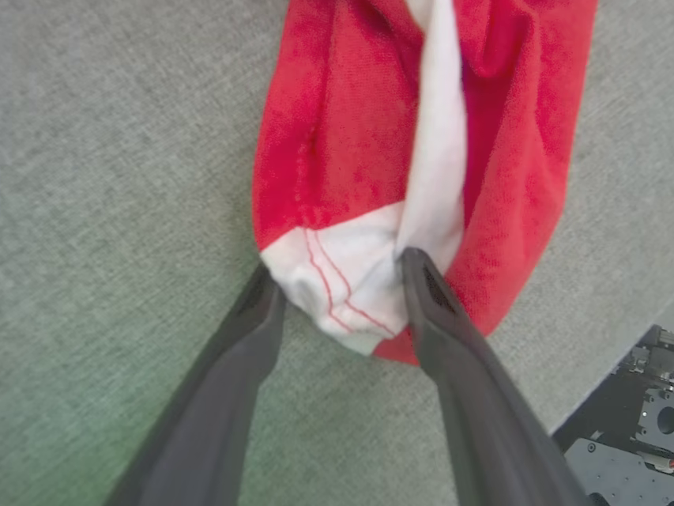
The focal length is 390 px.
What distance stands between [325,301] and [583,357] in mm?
86

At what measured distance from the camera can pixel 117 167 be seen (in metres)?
0.078

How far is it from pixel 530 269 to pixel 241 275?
0.078 meters

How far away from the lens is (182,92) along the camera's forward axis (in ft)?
0.262

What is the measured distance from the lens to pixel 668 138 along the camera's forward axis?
0.382 ft

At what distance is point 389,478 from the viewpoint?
105mm

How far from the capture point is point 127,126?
0.078 metres

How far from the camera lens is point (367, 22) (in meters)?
0.087

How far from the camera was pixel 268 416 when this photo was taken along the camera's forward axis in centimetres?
9.3

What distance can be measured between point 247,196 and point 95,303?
0.039 metres

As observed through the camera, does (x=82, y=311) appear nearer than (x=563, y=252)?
Yes

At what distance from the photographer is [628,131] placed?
0.112 meters

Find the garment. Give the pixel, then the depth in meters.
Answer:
[364, 122], 0.090 meters

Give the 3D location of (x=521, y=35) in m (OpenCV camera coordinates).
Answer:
(0.047, -0.055, 0.094)

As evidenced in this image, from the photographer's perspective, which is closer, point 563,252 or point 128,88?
point 128,88

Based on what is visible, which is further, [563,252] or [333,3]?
[563,252]

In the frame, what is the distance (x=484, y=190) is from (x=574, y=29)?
51 mm

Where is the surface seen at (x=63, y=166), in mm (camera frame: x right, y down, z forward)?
(-56, -18, 76)
